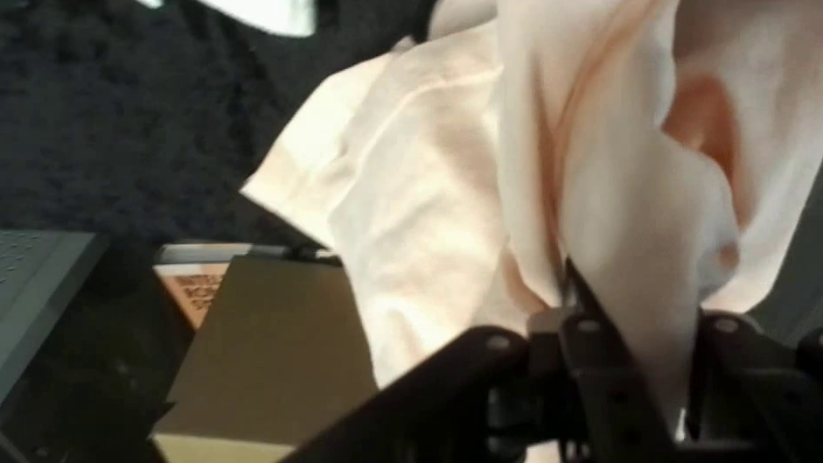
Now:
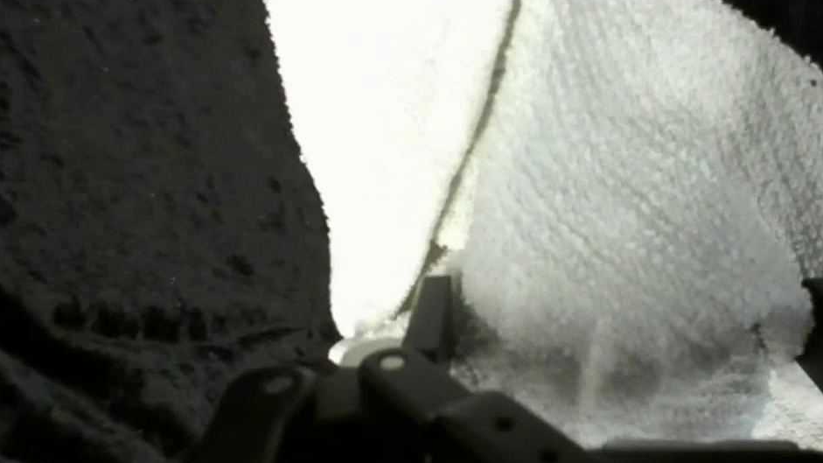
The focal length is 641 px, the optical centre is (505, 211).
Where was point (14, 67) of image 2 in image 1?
out of view
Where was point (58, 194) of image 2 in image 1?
out of view
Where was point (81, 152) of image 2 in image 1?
out of view
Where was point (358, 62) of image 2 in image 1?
out of view
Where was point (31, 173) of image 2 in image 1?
out of view
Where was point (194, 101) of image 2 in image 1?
out of view
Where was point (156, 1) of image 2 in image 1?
out of view
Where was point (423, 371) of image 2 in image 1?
on the gripper
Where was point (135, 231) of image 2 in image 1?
out of view
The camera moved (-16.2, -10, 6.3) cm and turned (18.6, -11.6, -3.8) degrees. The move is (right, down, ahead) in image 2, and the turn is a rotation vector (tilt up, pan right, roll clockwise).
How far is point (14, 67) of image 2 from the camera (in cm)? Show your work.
Match in image 1: out of view, so can't triangulate
Estimated depth ≈ 24.5 cm
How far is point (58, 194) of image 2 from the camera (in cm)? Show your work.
Match in image 1: out of view, so can't triangulate
Estimated depth ≈ 26.7 cm
